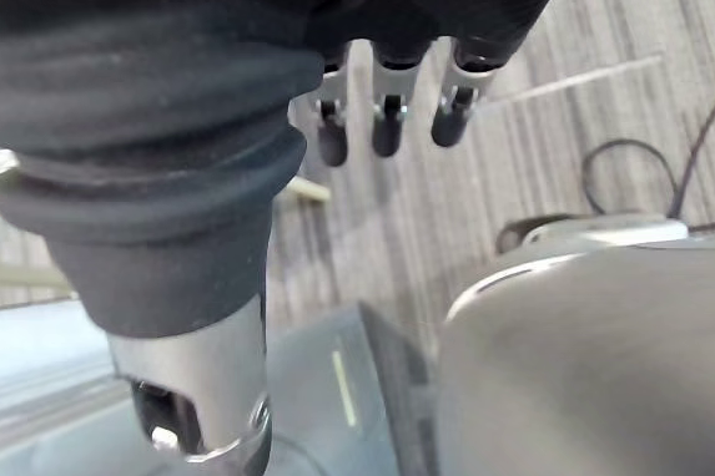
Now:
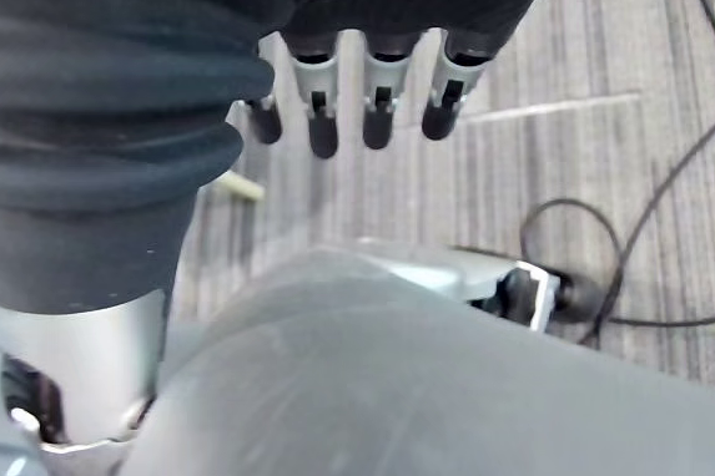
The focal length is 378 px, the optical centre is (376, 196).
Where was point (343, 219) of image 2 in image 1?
[412, 206]
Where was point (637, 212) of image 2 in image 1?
[677, 158]
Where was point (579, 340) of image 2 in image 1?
hidden
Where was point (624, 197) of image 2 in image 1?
[664, 147]
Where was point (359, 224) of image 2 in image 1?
[428, 207]
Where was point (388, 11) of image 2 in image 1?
on the gripper
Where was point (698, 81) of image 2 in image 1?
[709, 38]
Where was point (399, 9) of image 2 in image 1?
on the gripper
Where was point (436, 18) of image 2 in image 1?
on the gripper
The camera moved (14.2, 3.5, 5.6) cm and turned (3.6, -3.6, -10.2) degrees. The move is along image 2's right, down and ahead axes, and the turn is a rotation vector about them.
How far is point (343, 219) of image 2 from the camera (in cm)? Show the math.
Match in image 1: (412, 206)
Lens distortion: small
Without the rotation = (412, 206) rotated by (-3.6, 3.6, 10.2) degrees = (432, 238)
Parallax in x = 432 - 343 = 89 px
Pixels from centre = 432 - 376 = 56 px
Depth = (focal length · move right - pixels from centre · move ahead) / parallax = (378 · 14.2 - 56 · 5.6) / 89 = (5367.6 - 313.6) / 89 = 5054 / 89 = 56.8 cm
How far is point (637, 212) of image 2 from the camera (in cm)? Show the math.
Match in image 1: (677, 158)
Lens distortion: small
Without the rotation = (677, 158) rotated by (-3.6, 3.6, 10.2) degrees = (718, 239)
Parallax in x = 718 - 637 = 81 px
Pixels from centre = 718 - 376 = 342 px
Depth = (focal length · move right - pixels from centre · move ahead) / parallax = (378 · 14.2 - 342 · 5.6) / 81 = (5367.6 - 1915.2) / 81 = 3452.4 / 81 = 42.6 cm
